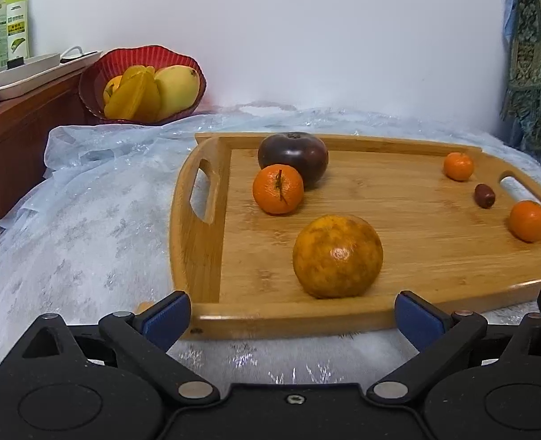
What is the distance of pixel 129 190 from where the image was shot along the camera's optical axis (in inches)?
12.36

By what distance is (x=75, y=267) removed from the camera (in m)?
0.232

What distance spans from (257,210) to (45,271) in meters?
0.191

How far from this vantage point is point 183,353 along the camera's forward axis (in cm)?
17.9

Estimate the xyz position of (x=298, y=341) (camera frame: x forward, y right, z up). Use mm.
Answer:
(187, 16, -71)

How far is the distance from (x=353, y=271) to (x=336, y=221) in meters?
0.031

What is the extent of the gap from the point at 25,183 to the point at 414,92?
0.759 meters

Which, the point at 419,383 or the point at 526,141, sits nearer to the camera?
the point at 419,383

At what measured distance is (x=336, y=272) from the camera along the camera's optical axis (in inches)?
6.88

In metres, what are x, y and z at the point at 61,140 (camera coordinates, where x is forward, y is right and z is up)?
(0.354, -0.267, 0.098)

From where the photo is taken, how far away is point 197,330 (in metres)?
0.174

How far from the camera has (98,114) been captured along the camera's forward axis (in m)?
0.449

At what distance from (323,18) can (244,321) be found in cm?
61.6

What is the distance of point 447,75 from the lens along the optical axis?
2.080 ft

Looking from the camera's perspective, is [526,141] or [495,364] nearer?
[495,364]

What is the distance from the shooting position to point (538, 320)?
0.243 feet

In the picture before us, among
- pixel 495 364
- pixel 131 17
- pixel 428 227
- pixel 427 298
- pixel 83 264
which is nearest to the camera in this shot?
pixel 495 364

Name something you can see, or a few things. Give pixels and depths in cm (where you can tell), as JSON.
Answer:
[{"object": "dark round fruit", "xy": [293, 155], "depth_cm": 28.2}, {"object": "tangerine", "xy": [278, 189], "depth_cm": 25.7}, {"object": "small dark red fruit", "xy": [484, 196], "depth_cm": 28.9}, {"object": "wooden tray", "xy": [426, 289]}, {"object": "cloth-covered worktop", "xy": [74, 235], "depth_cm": 26.4}]
